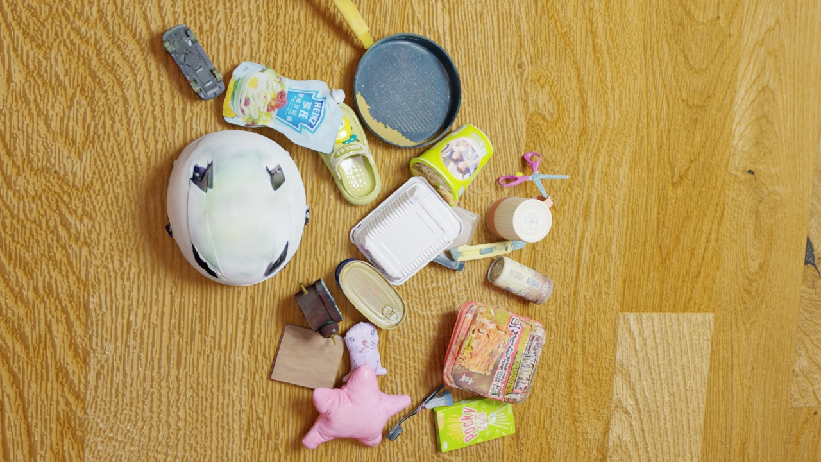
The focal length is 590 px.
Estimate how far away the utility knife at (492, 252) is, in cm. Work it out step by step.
Edges: (450, 253), (524, 246)
True size across the view ~ 14.1 cm
Size in the image = sqrt((524 - 450)**2 + (253 - 246)**2) = 74 px
Distance = focal length * true size / size in the image = 590 * 14.1 / 74 = 112.4 cm
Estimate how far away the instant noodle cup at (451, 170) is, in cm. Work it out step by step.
Edges: (478, 128), (431, 185)
True size across the view ~ 13.2 cm
Size in the image = sqrt((478 - 431)**2 + (185 - 128)**2) = 74 px
Distance = focal length * true size / size in the image = 590 * 13.2 / 74 = 105.2 cm
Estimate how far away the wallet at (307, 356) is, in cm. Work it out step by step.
Edges: (276, 350), (339, 365)
True size across the view ~ 11.4 cm
Size in the image = sqrt((339 - 276)**2 + (365 - 350)**2) = 65 px
Distance = focal length * true size / size in the image = 590 * 11.4 / 65 = 103.5 cm
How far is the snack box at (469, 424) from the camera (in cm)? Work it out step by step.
Edges: (436, 430), (512, 409)
True size across the view ~ 15.3 cm
Size in the image = sqrt((512 - 436)**2 + (430 - 409)**2) = 79 px
Distance = focal length * true size / size in the image = 590 * 15.3 / 79 = 114.3 cm
